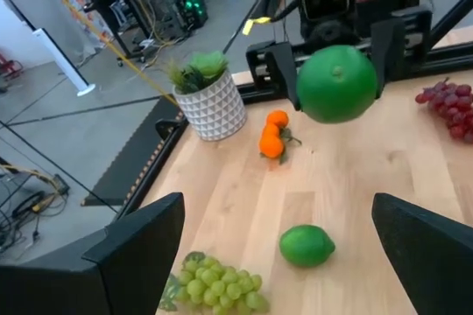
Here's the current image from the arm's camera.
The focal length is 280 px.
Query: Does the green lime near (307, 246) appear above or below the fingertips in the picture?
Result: below
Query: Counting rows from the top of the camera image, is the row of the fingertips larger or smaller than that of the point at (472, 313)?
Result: smaller
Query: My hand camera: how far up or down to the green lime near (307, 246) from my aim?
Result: down by 164 millimetres
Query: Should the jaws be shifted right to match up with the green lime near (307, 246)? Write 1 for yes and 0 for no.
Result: 1
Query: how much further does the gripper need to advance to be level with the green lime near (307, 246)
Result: 197 millimetres
